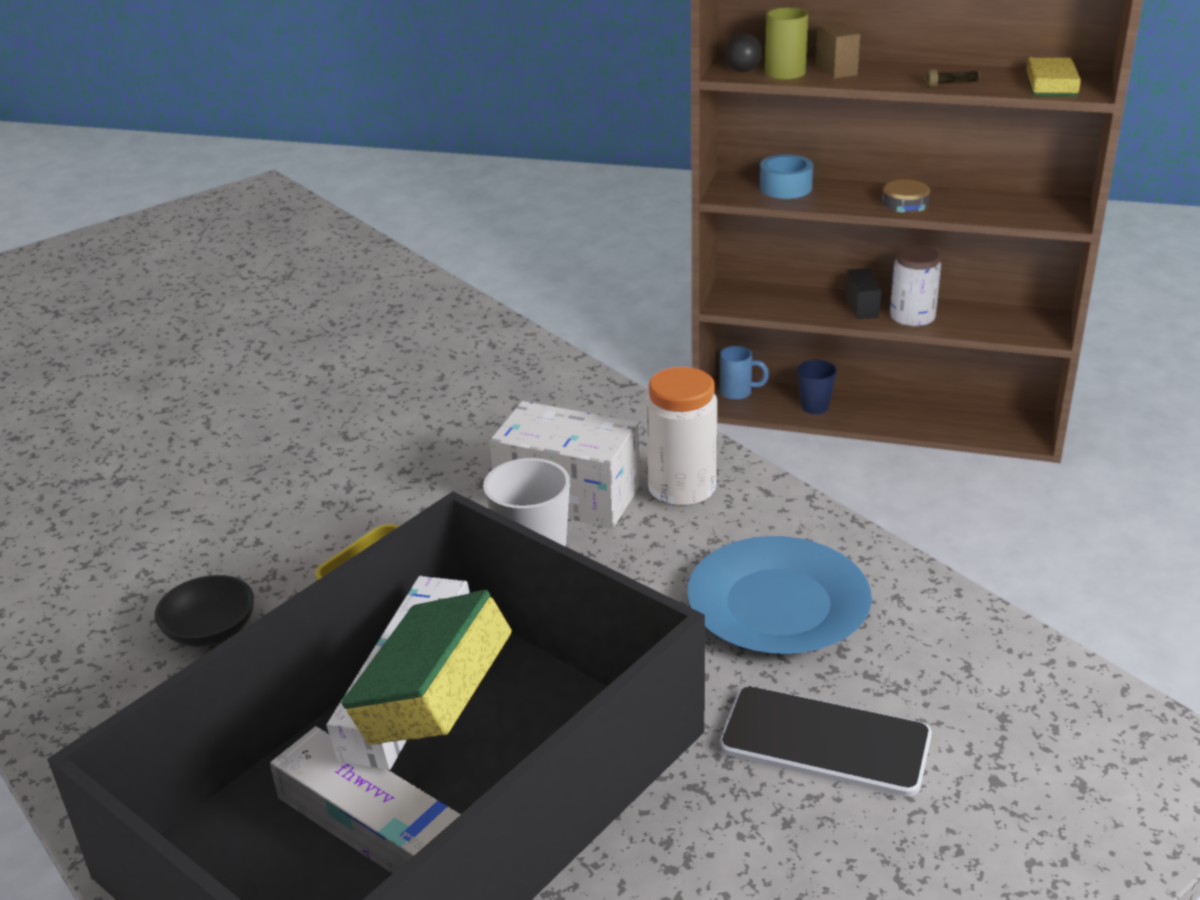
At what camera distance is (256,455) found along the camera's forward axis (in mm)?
1424

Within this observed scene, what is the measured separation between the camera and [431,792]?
1029 millimetres

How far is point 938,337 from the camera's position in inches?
103.05

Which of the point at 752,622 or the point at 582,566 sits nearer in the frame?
the point at 582,566

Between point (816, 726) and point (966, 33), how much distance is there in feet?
5.767

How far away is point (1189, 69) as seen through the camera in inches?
136.48

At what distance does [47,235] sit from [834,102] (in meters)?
2.294

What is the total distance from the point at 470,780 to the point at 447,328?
721 millimetres

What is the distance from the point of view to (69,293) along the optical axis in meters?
1.753

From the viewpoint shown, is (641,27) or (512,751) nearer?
(512,751)

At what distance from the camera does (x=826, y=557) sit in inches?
48.30

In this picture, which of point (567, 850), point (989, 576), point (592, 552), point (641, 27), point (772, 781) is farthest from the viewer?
point (641, 27)

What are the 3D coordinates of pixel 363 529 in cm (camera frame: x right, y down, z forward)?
(-22.5, 7.6, 131.0)

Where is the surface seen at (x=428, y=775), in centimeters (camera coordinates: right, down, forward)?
(-13.0, 24.6, 104.3)

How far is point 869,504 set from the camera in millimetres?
2605

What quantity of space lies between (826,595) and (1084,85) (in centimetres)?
153.6

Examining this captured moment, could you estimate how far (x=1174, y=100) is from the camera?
351.7 centimetres

